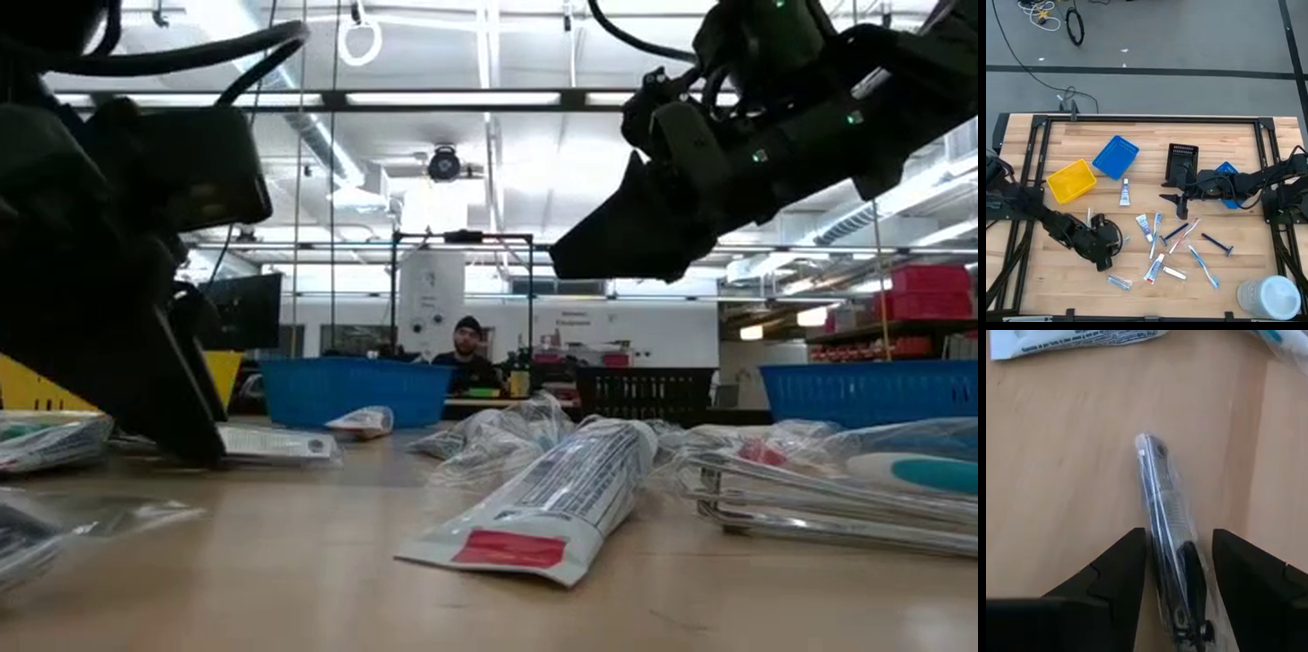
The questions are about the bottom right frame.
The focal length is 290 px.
Query: Q: lateral offset of the dark razor located at [1167, 531] from the end effector's fingertips. (in cm)
Result: 0.5 cm left
Query: How far should the fingers shift up or down, in the wrist frame, to be in line with the dark razor located at [1167, 531]? (in cm)
Result: 0.7 cm up
